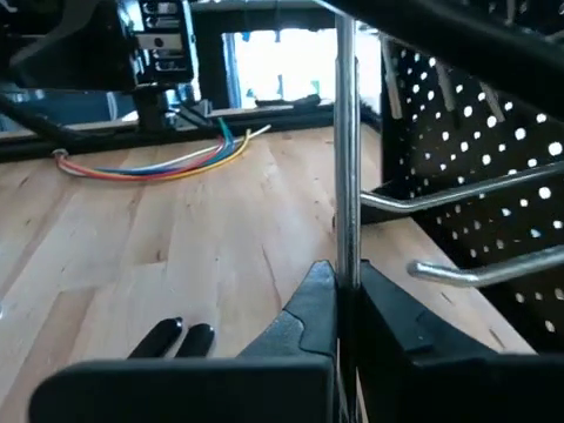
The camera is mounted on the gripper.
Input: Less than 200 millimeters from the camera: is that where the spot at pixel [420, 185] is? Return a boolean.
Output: False
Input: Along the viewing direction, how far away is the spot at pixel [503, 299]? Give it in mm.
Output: About 243 millimeters
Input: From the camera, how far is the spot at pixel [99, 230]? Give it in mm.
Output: About 416 millimeters
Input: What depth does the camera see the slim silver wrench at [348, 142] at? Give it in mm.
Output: About 82 millimeters
